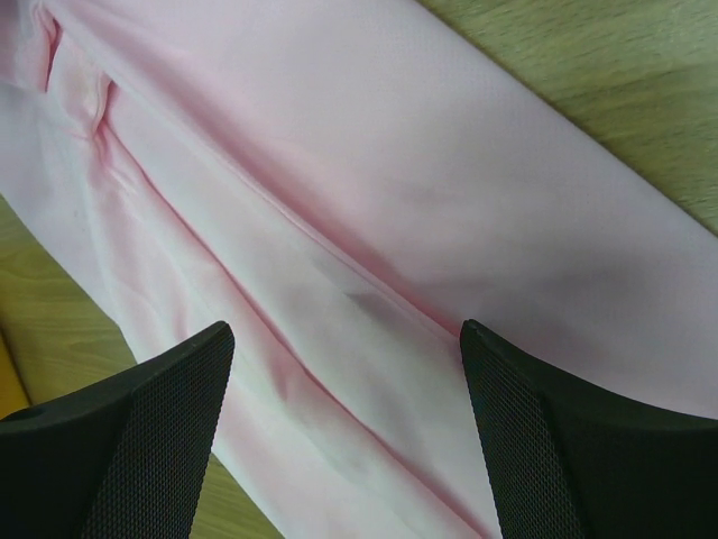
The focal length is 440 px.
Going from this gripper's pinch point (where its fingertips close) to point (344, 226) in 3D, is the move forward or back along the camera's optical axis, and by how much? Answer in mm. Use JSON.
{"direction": "forward", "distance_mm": 21}

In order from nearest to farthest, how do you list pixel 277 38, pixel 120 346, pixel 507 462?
1. pixel 507 462
2. pixel 277 38
3. pixel 120 346

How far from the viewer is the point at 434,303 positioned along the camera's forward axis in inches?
6.28

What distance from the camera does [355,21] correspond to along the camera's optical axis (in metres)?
0.145

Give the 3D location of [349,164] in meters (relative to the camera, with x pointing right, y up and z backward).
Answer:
(-0.005, 0.040, -0.163)

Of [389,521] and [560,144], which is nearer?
[560,144]

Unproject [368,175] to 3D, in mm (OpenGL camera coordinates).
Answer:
(2, 35, -160)

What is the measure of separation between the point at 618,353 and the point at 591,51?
3.46 inches

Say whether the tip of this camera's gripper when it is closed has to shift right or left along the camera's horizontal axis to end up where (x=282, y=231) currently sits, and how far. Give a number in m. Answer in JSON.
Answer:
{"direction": "left", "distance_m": 0.027}

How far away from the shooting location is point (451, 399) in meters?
0.166

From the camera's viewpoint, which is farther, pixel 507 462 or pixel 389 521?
pixel 389 521

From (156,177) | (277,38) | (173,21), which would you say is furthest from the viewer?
(156,177)

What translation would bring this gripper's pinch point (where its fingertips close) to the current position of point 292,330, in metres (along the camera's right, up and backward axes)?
(-0.024, -0.006, -0.043)

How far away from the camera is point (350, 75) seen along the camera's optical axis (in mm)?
152

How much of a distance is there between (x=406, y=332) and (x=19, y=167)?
267 millimetres

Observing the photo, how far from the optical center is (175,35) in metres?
0.185

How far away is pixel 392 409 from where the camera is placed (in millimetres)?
178

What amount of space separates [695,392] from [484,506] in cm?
8.9

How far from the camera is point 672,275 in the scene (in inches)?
4.82

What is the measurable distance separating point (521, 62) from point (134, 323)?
8.70 inches

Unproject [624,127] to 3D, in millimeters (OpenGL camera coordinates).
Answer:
(71, 39, -118)

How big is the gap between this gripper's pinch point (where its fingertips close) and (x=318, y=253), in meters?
0.038

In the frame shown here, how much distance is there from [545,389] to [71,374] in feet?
1.237

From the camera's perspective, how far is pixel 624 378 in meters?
0.136

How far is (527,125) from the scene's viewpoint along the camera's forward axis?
0.129m

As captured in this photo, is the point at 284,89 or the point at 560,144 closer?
the point at 560,144
